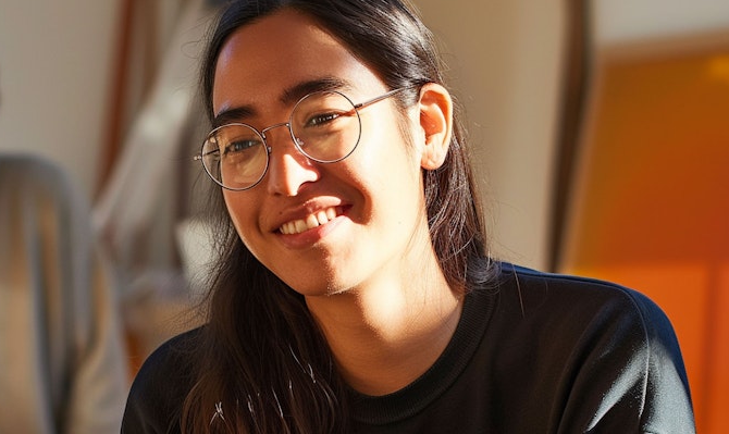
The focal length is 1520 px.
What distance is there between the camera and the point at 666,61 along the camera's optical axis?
4062 mm

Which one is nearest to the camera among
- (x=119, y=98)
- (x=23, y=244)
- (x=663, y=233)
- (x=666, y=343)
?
(x=666, y=343)

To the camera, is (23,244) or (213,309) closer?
(213,309)

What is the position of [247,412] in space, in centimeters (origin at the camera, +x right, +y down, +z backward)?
(-12, 20, -159)

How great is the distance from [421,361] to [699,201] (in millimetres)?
2395

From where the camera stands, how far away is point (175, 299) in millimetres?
4819

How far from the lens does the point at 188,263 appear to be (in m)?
4.87

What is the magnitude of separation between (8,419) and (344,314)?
180cm

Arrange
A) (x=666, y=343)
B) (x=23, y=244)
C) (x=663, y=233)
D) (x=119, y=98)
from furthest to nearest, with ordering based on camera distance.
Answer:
(x=119, y=98), (x=663, y=233), (x=23, y=244), (x=666, y=343)

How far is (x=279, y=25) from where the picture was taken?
5.31 ft

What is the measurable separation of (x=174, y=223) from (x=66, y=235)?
202 centimetres

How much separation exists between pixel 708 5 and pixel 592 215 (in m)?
0.62

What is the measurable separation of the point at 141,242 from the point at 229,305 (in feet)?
11.9

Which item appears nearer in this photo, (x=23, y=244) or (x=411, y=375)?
(x=411, y=375)

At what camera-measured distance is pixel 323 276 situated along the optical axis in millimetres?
1549

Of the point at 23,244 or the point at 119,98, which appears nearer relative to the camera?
the point at 23,244

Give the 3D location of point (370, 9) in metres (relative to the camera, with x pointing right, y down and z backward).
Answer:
(0.01, -0.22, -1.64)

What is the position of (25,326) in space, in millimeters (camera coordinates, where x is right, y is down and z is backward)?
(-736, 239, -3264)

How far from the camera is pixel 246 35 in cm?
163

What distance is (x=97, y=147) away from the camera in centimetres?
547

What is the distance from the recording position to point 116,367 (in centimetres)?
330

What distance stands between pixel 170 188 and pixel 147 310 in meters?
0.66

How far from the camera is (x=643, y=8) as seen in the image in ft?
13.7
